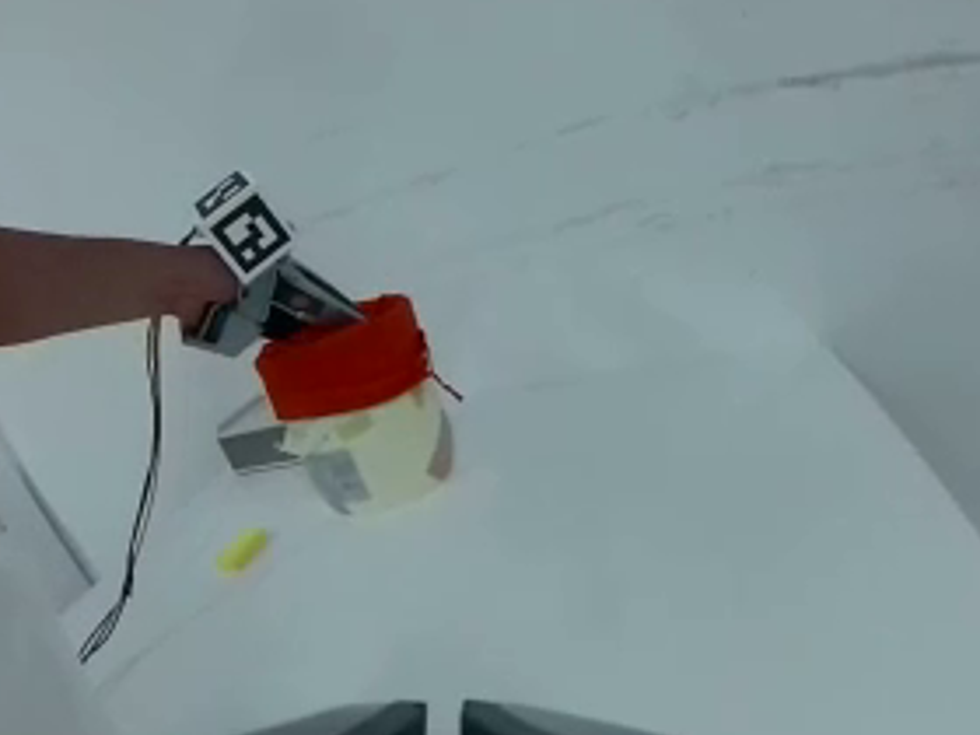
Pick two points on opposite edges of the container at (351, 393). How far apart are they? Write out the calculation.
True size ≈ 15.9 cm
Edges: (285, 438), (430, 385)
Apparent size = √((430 − 285)² + (438 − 385)²) = 154 px
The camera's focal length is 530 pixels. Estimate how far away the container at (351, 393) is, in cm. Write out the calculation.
Distance from the camera = focal length × true size / apparent size = 530 × 15.9 / 154 = 54.7 cm
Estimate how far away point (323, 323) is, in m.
0.524
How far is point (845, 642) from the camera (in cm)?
24.5
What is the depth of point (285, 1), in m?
0.565
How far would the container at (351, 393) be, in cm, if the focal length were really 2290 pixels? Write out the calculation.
Distance from the camera = focal length × true size / apparent size = 2290 × 15.9 / 154 = 236.4 cm
